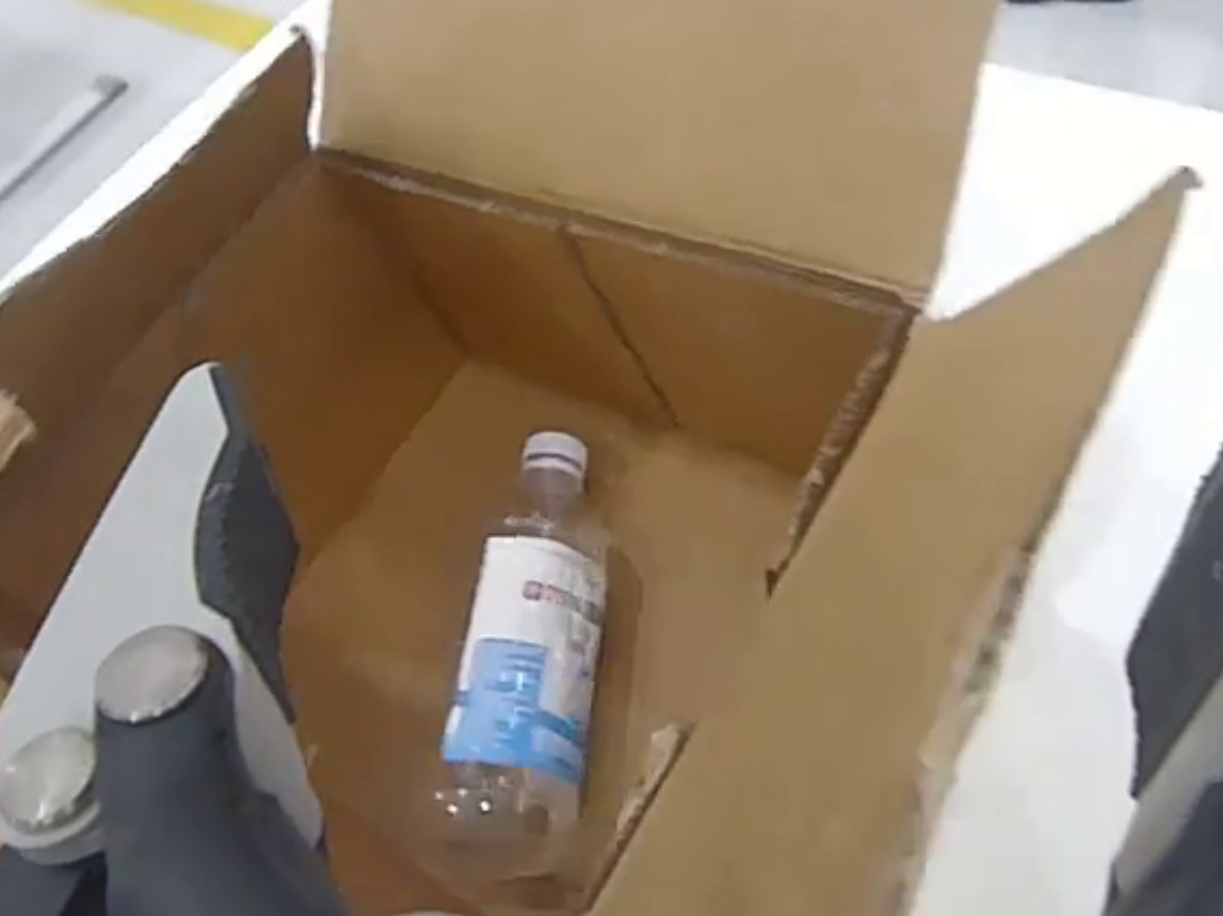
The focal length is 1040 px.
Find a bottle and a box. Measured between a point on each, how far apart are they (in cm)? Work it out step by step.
Bottle: at (525, 676), depth ~ 40.6 cm
Box: at (622, 170), depth ~ 36.9 cm
Difference across the image ~ 19.8 cm
Depth difference = 40.6 - 36.9 = 3.7 cm
Total distance = sqrt(difference across the image**2 + depth difference**2) = sqrt(19.8**2 + 3.7**2) = 20.1 cm
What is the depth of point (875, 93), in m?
0.32
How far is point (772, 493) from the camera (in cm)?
47.5
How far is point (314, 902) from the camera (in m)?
0.07
